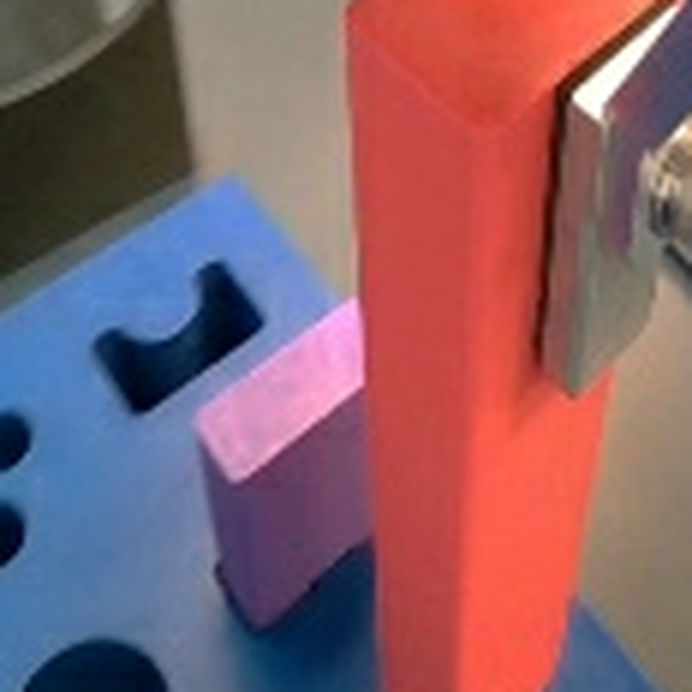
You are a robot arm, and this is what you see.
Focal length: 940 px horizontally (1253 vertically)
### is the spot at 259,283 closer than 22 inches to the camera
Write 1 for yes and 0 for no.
1

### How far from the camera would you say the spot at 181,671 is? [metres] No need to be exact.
About 0.25 metres.

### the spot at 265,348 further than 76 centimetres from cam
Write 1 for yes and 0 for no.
0

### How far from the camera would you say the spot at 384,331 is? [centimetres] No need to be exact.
About 15 centimetres.

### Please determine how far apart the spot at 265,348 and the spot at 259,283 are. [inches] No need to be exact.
That's roughly 1 inch.

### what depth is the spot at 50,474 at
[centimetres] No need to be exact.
Roughly 29 centimetres.

